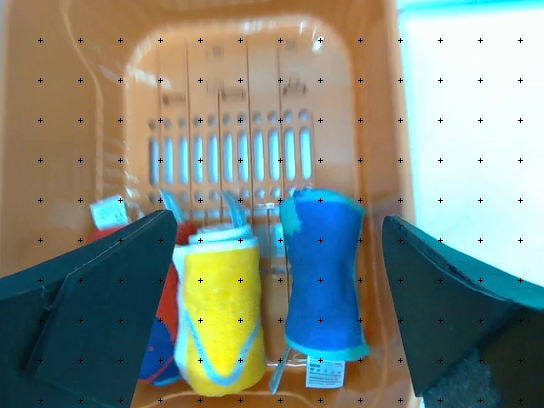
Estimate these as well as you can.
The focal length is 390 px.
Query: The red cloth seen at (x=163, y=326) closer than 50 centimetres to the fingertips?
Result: Yes
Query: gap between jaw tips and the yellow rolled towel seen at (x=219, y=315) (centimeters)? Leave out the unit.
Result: 19.2
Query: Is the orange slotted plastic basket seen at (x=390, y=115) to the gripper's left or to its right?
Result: right
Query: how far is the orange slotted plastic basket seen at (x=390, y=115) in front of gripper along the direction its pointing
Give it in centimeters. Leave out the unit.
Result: 10.9
